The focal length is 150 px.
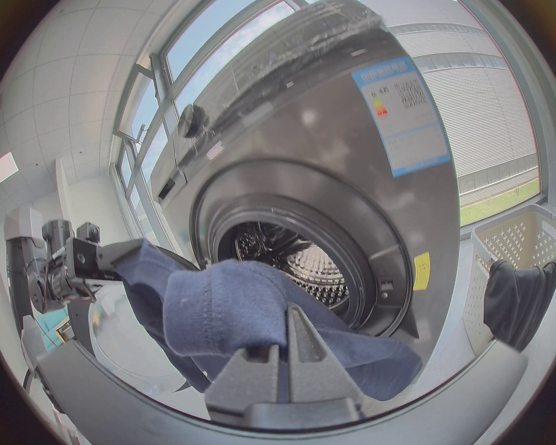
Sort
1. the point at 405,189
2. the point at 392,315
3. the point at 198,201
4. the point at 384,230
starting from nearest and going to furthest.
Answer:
the point at 405,189
the point at 384,230
the point at 392,315
the point at 198,201

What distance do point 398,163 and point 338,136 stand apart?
65 mm

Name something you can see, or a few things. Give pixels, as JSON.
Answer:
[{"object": "black garment", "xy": [520, 303]}]

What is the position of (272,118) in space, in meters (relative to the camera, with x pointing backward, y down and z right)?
(-0.154, -0.119, -0.006)

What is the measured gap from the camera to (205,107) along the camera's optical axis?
186 mm

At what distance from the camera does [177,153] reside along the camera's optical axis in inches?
9.69

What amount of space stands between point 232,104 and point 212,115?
41 millimetres

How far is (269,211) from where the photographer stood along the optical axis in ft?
0.697

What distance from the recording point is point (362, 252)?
0.177 meters

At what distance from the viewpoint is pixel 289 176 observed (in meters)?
0.181

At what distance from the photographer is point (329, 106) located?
0.125 m

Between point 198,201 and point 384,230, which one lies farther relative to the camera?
point 198,201

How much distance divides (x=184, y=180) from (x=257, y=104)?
204 mm

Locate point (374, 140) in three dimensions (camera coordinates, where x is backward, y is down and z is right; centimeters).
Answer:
(-12.0, -7.8, 9.1)

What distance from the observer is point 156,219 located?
199.2 centimetres

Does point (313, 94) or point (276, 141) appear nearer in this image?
point (313, 94)

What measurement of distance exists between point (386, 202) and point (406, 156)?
1.96 inches

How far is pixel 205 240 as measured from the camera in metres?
0.330
